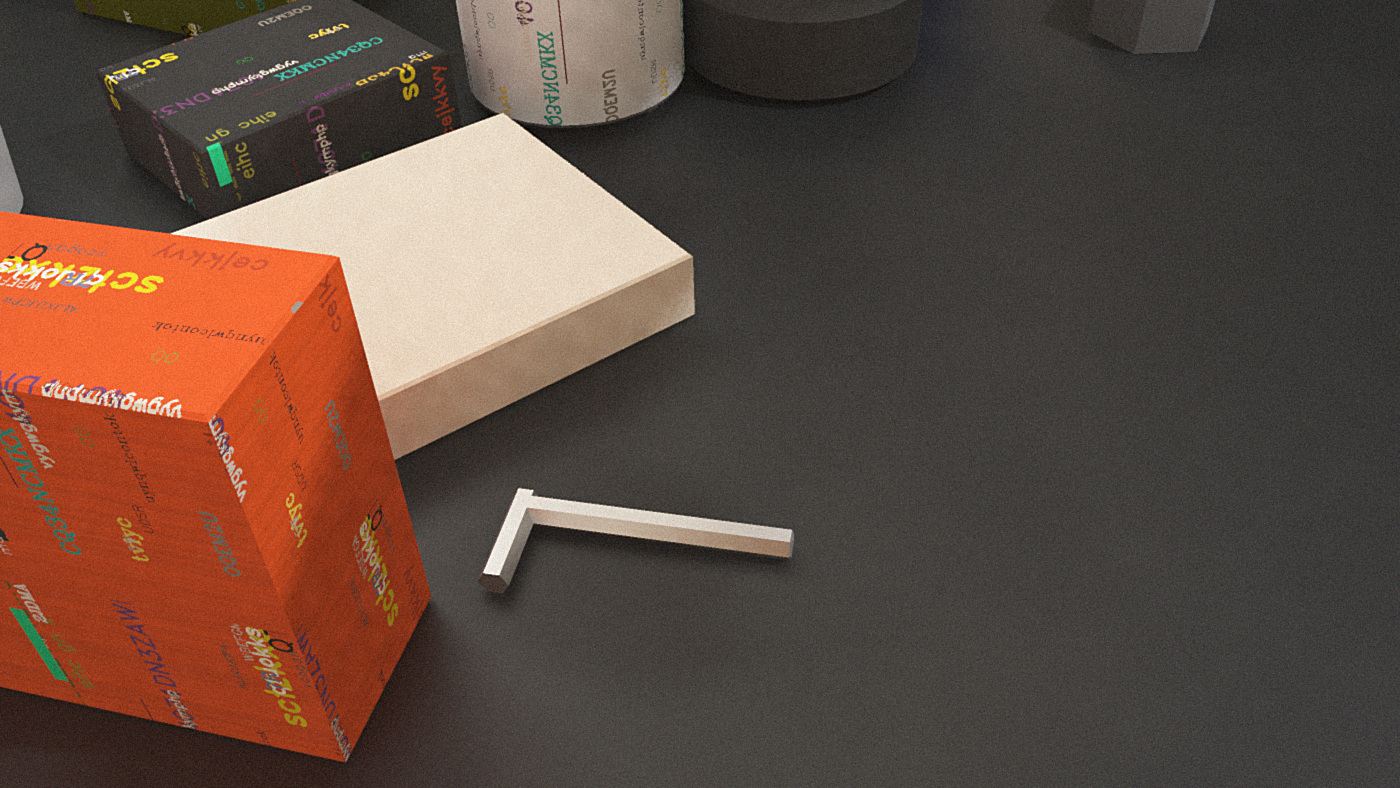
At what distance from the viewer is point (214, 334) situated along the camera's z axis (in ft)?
0.584

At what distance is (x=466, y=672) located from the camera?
23.8 cm

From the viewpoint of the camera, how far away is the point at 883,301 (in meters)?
0.324

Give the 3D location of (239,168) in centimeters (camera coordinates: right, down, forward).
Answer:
(-13.2, -6.4, 34.3)

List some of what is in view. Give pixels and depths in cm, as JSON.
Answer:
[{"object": "hex key", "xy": [621, 526], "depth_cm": 25.9}]

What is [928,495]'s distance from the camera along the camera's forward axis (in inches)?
10.65

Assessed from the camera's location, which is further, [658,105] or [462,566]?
[658,105]

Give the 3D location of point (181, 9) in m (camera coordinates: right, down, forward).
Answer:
(-0.192, -0.143, 0.446)

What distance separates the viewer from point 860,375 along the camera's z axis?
301mm

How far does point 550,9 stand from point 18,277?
207 millimetres

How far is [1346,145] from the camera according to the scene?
1.240 feet

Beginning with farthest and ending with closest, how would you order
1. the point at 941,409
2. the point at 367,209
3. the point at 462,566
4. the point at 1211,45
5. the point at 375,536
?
the point at 1211,45 > the point at 367,209 > the point at 941,409 > the point at 462,566 > the point at 375,536

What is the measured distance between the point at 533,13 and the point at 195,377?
22.4 centimetres

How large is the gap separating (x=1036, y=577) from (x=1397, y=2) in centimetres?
33.4

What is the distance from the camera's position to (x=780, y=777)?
0.720 ft

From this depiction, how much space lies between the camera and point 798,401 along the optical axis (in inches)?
11.61

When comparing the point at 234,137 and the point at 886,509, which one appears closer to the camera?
the point at 886,509
